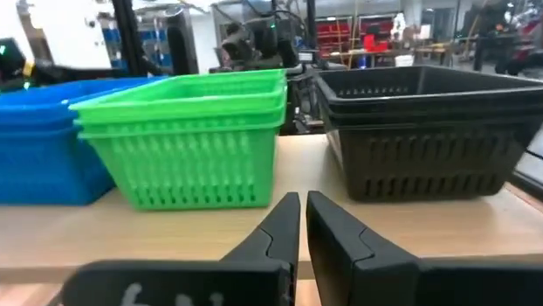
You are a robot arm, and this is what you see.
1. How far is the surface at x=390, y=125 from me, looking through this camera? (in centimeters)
roughly 18.6 centimeters
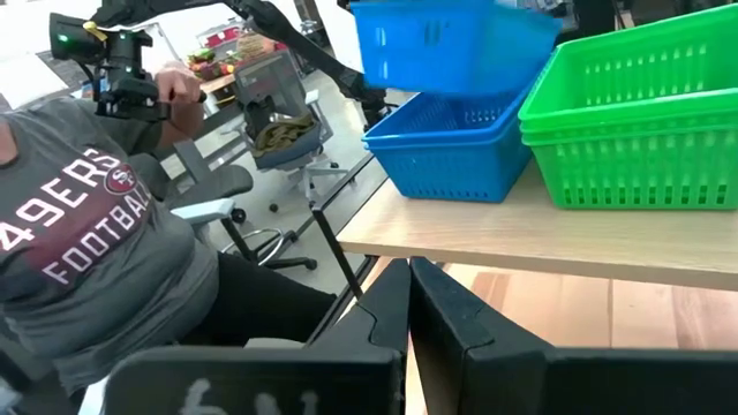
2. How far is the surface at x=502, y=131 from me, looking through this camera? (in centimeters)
roughly 26.9 centimeters
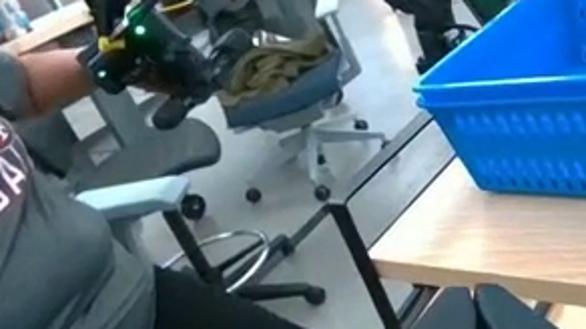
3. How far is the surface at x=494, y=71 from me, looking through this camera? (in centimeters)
roughly 34.8 centimeters
